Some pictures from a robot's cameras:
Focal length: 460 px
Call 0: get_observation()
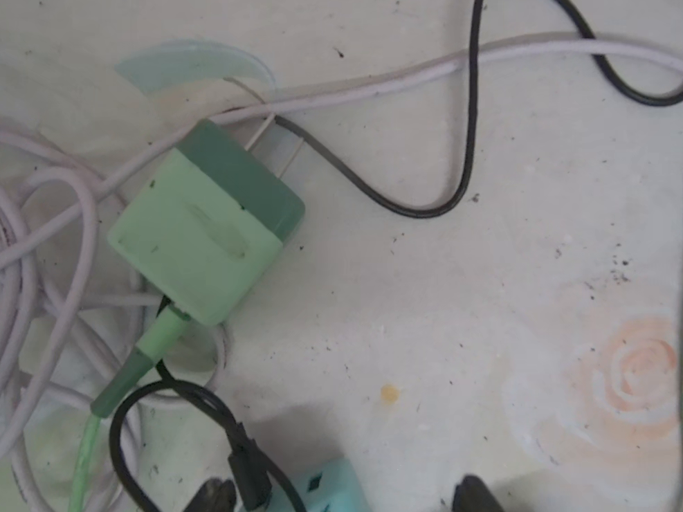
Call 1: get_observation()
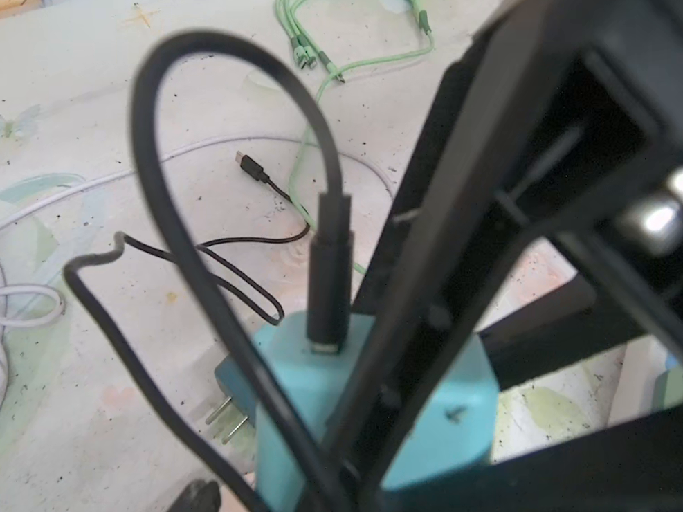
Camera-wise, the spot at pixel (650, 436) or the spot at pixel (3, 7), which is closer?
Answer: The spot at pixel (650, 436).
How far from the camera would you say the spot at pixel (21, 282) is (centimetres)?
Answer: Around 28.0 centimetres.
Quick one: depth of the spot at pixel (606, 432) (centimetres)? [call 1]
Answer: Around 6.8 centimetres.
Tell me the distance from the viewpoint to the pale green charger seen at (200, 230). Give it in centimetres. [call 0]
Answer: Around 13.4 centimetres.
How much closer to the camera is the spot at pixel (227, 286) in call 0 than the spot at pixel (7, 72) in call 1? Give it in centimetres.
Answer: 23.1 centimetres.
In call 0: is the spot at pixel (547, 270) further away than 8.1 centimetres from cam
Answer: Yes.
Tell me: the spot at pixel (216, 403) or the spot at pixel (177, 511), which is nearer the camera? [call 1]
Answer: The spot at pixel (177, 511).
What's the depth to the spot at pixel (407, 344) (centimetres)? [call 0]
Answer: Around 16.1 centimetres.
